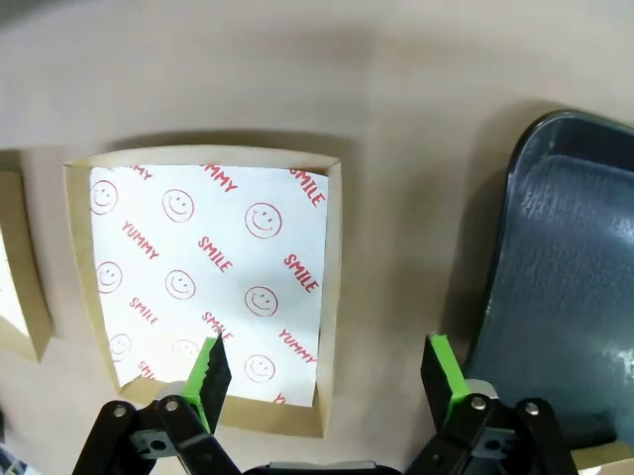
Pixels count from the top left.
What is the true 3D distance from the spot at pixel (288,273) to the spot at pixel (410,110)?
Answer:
9.3 centimeters.
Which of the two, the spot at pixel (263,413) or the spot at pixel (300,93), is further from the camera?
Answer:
The spot at pixel (263,413).
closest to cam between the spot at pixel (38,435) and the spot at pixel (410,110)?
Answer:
The spot at pixel (410,110).
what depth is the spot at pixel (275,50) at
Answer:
13.9 centimeters.
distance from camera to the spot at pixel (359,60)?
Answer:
13.8 centimeters.
